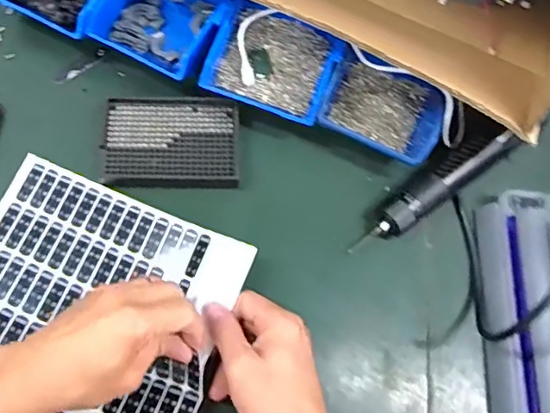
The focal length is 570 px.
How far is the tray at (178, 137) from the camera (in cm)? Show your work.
Edge pixels: (100, 145), (237, 144)
Physical span ≈ 13.6 cm
Span in the image = √((237 − 100)² + (145 − 144)²) = 137 px
Distance = focal length × physical span ÷ span in the image = 570 × 13.6 ÷ 137 = 56.6 cm
